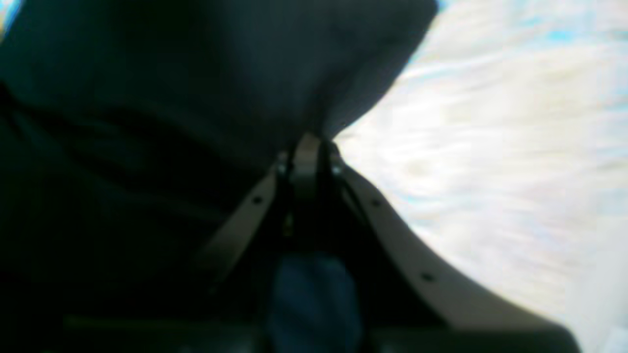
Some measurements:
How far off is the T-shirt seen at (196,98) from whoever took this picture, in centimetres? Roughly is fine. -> 14 cm
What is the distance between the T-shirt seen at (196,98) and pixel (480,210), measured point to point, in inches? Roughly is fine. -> 8 in
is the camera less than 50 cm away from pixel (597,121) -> yes
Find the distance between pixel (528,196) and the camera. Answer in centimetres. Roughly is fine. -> 22 cm
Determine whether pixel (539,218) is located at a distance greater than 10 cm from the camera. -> yes
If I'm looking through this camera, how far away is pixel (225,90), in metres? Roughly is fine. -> 0.14 m
